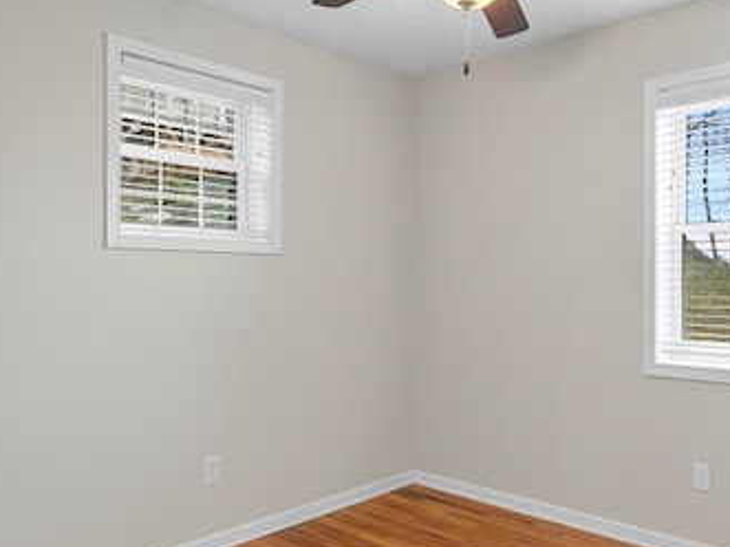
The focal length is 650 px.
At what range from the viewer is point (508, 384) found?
378cm

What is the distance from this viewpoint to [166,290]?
326cm

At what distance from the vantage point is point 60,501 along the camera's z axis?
2.94m

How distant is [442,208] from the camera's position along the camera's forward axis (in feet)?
13.8

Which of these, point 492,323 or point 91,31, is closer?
point 91,31

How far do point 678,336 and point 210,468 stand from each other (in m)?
2.45

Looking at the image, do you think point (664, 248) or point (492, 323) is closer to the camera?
point (664, 248)

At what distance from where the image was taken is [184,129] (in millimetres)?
3361

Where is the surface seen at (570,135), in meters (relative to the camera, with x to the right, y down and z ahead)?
(1.14, -0.76, 3.47)

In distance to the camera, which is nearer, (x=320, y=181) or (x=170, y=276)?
(x=170, y=276)

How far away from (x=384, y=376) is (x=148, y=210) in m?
1.78

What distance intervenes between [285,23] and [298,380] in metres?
1.93

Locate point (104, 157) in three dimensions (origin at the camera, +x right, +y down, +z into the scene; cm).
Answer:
(-111, -51, 307)

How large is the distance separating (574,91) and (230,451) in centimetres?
265

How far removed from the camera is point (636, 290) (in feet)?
10.4

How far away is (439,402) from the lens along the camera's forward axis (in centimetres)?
418

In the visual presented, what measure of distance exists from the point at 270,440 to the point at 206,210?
1.27m

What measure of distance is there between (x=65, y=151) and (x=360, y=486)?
2445 mm

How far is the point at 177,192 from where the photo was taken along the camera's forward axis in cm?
334

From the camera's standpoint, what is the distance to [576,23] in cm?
328

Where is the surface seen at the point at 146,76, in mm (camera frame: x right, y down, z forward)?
(-980, -910, 3217)
